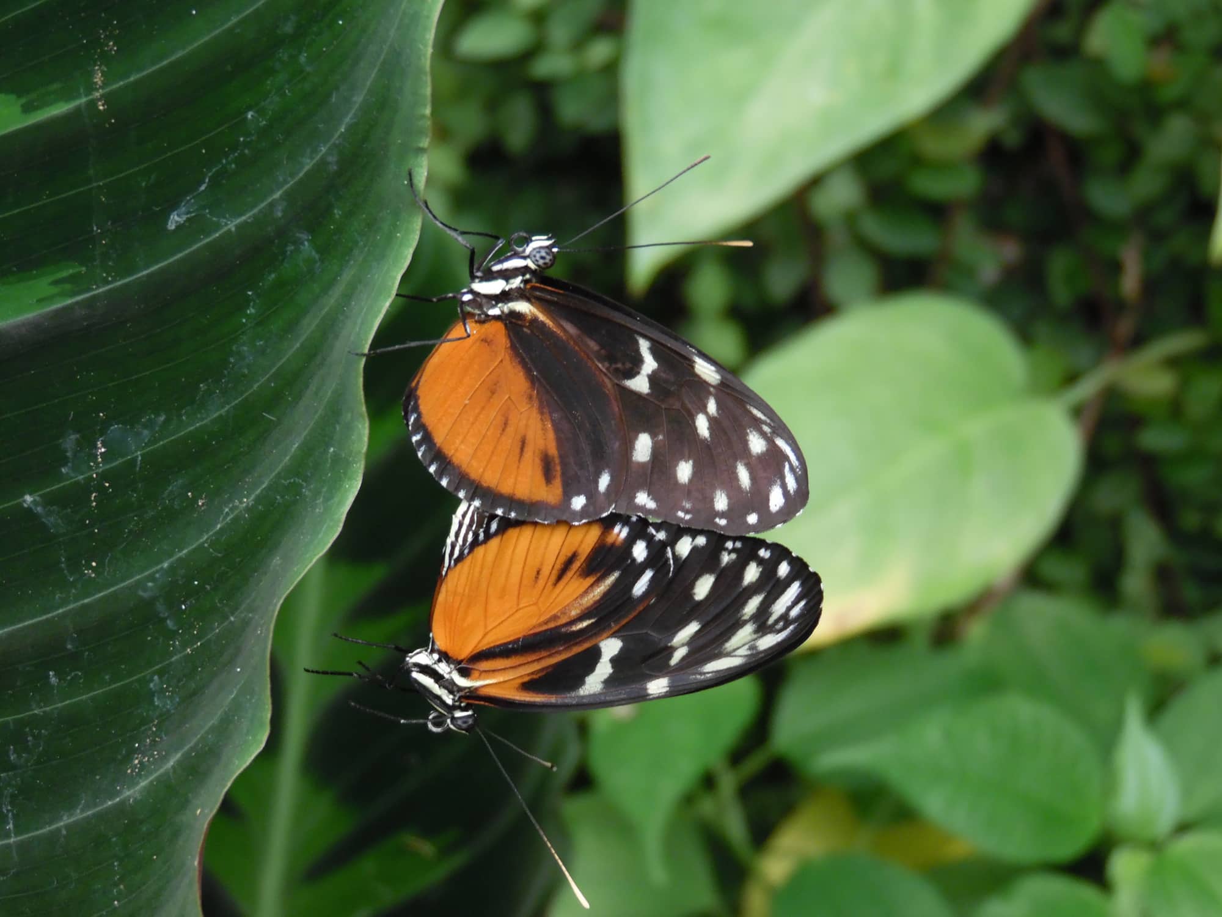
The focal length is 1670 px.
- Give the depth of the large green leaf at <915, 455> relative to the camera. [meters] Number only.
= 0.297
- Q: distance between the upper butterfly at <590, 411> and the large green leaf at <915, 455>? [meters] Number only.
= 0.117
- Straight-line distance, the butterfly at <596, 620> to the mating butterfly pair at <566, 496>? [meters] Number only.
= 0.015
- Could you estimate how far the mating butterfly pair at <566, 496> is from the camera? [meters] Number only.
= 0.189
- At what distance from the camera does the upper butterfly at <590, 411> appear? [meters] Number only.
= 0.195
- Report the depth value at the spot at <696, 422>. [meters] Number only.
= 0.193
